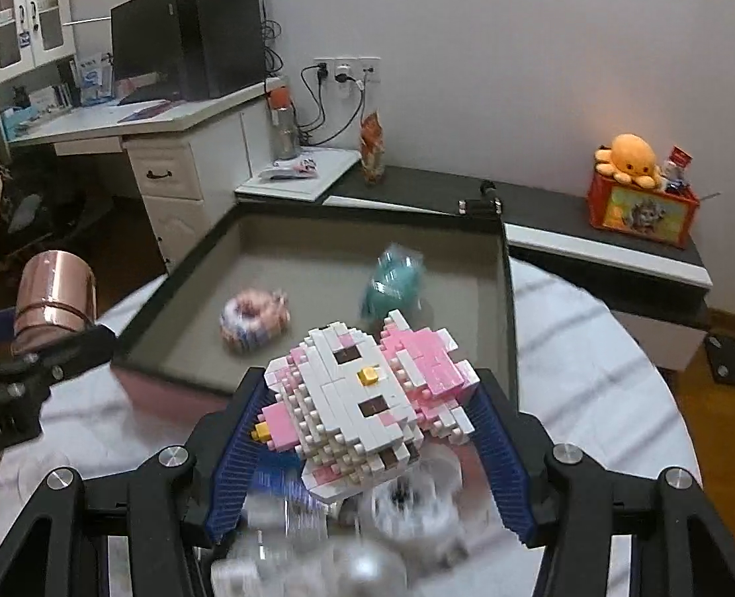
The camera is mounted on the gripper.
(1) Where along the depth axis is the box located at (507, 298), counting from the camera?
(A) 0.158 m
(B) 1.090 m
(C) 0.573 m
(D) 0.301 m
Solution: D
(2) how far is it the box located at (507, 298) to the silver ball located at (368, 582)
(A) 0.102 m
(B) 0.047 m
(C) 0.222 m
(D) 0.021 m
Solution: C
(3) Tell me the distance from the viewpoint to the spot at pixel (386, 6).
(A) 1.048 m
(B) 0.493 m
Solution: A
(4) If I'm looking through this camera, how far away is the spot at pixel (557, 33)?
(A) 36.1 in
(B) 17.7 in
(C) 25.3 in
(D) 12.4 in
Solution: A
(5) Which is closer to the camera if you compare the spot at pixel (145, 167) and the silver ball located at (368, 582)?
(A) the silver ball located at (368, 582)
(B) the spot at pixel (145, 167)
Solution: A
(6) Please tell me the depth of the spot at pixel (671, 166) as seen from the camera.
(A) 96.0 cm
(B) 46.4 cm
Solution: A
